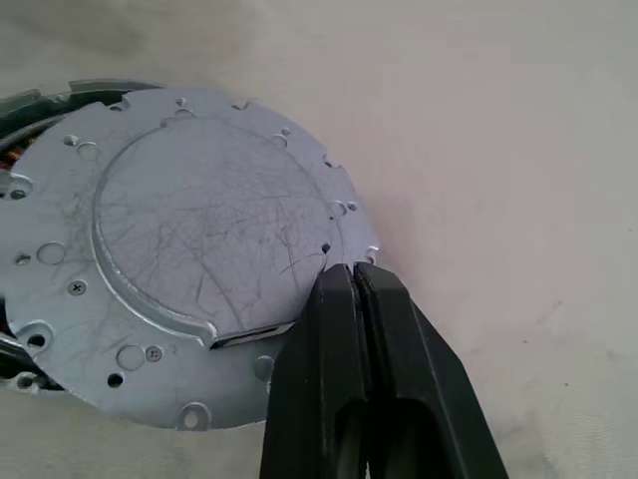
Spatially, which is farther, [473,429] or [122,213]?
[122,213]

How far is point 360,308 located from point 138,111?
79mm

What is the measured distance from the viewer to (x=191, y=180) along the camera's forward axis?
0.099 m

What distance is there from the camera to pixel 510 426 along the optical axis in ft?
0.445

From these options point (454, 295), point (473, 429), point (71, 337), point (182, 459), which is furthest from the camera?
point (454, 295)

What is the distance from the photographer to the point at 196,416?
0.256ft

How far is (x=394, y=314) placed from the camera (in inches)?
2.77

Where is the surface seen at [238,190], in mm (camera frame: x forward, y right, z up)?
(102, -20, 13)

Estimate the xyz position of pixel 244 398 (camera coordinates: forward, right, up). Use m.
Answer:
(0.082, -0.015, -0.033)

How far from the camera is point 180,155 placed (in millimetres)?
102

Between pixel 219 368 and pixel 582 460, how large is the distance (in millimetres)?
136

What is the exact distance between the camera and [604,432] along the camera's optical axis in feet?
0.469

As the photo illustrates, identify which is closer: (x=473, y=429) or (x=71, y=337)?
(x=473, y=429)

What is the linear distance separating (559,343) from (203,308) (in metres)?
0.143

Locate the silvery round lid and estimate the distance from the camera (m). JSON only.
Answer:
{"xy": [189, 249], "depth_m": 0.090}

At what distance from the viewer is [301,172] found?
0.112 m

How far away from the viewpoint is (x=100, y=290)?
0.082 m

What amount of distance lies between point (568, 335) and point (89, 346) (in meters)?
0.169
